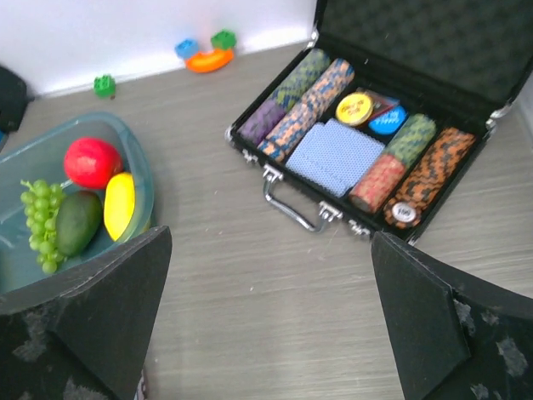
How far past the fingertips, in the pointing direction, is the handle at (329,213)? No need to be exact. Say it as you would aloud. Nineteen centimetres.
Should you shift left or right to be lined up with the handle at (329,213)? Right.
